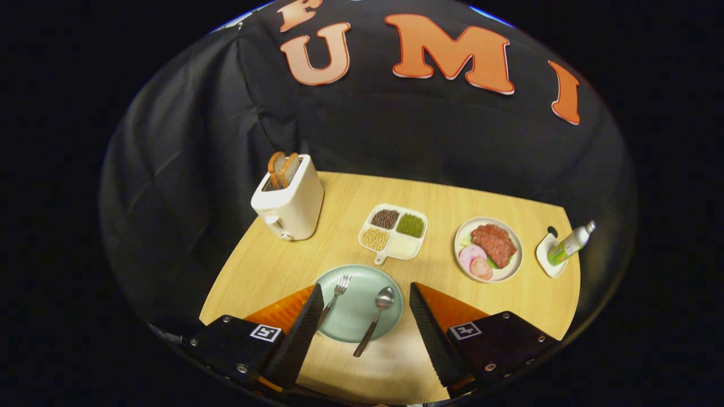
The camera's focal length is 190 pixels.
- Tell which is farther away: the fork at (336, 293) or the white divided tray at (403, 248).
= white divided tray
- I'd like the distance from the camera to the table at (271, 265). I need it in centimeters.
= 44.2
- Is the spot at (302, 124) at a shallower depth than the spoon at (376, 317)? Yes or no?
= no
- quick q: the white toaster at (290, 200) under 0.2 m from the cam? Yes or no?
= no
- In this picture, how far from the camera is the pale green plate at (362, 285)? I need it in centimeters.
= 38.1
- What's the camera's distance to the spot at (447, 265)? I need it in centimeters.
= 39.7
